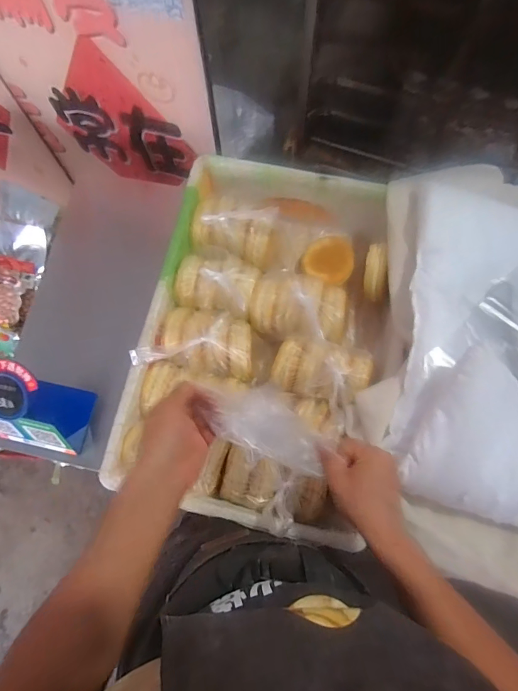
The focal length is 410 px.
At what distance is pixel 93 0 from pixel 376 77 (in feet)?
2.372

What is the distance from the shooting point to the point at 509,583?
1.694 ft

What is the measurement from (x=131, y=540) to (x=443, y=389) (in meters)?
0.394

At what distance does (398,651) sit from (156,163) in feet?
3.567

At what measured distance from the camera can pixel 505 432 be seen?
1.707 ft

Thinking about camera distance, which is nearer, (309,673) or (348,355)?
(309,673)

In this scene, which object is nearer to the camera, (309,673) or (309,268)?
(309,673)

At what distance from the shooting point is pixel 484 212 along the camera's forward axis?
655mm

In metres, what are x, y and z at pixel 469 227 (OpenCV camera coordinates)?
(0.319, -0.175, 0.651)

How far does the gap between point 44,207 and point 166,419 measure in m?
0.715

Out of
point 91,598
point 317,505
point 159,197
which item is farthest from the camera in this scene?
point 159,197

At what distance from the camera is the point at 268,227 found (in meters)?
0.732

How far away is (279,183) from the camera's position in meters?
0.768

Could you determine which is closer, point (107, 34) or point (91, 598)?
point (91, 598)

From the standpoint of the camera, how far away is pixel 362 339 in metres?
0.766

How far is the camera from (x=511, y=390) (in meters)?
0.540

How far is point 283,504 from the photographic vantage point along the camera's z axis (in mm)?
596

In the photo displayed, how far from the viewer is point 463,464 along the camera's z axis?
0.499 metres

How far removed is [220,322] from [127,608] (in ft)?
1.406

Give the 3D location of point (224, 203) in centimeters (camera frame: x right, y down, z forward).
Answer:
(-6.4, -25.3, 77.4)

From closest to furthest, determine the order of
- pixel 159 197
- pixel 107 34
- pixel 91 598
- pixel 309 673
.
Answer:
1. pixel 309 673
2. pixel 91 598
3. pixel 107 34
4. pixel 159 197

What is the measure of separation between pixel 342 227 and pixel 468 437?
0.497m

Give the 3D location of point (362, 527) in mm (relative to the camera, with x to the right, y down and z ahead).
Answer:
(116, 205, 449)
